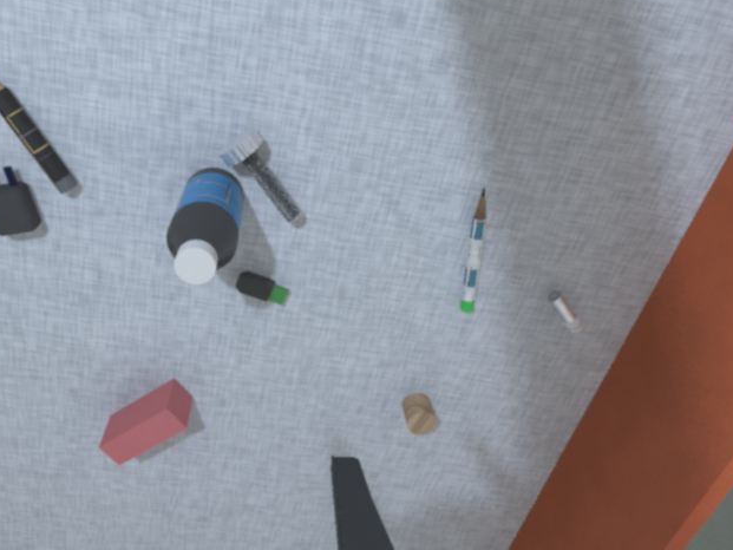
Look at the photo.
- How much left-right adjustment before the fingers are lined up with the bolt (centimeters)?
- 1.2 cm to the right.
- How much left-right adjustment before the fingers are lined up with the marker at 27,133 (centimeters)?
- 18.5 cm to the left.
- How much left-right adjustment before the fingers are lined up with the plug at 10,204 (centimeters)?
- 21.1 cm to the left.
